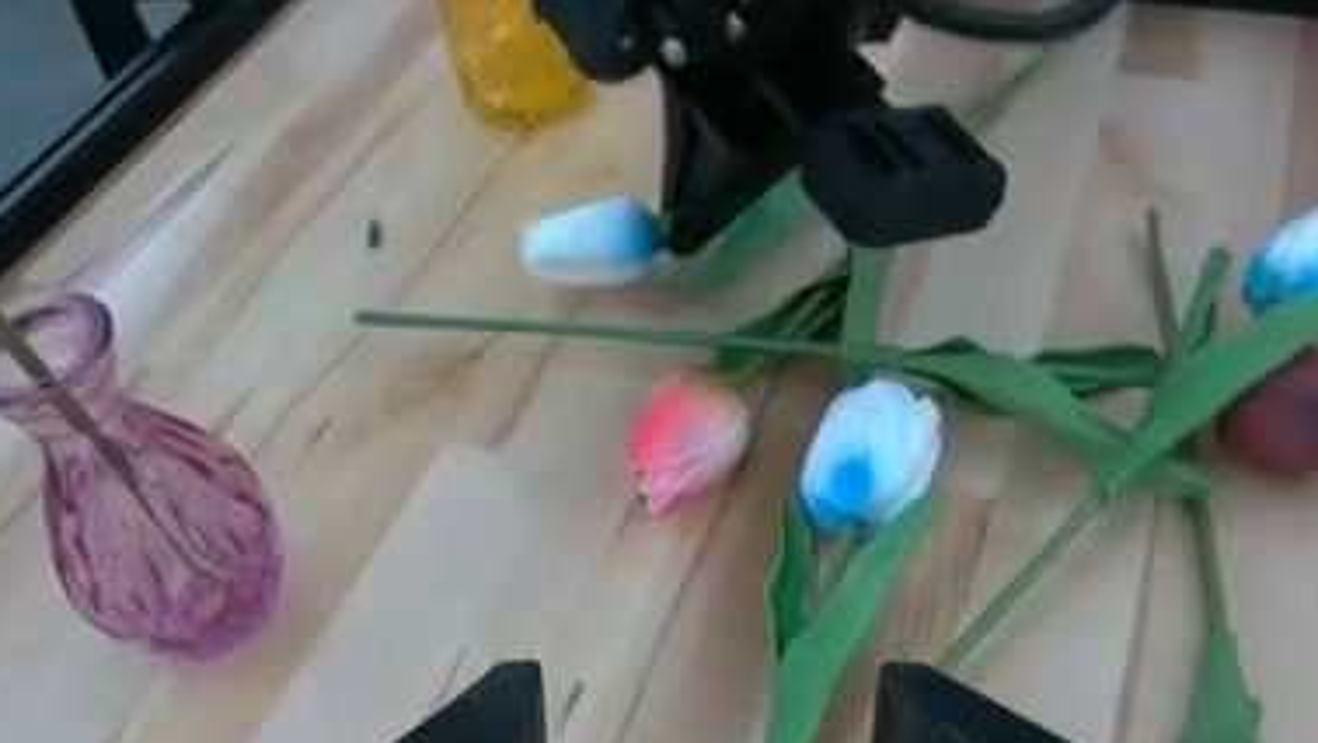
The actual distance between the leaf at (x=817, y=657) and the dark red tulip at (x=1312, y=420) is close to 15 cm.
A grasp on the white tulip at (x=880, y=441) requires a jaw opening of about 4 cm.
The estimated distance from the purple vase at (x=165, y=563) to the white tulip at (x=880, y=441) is 20 cm.
